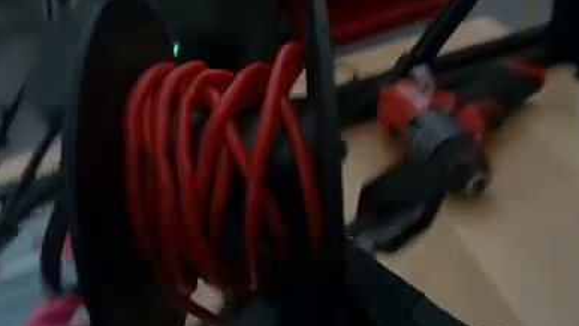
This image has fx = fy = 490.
Distance of the black spool at pixel (x=109, y=201) from the lens (mm)? 97 mm
the depth at the spot at pixel (x=451, y=77) (mm)? 586 mm
I need to know: is the spot at pixel (x=148, y=127) over 200 mm from the camera? Yes or no? no
Give me the range from the camera to the spot at pixel (x=512, y=241). Measure in mm. 387 mm
Which has the larger distance to the camera, the spot at pixel (x=326, y=126) or the spot at pixel (x=501, y=162)? the spot at pixel (x=501, y=162)
Checking: how far is the spot at pixel (x=326, y=126) from the black spool at pixel (x=109, y=201) (mm)? 46 mm
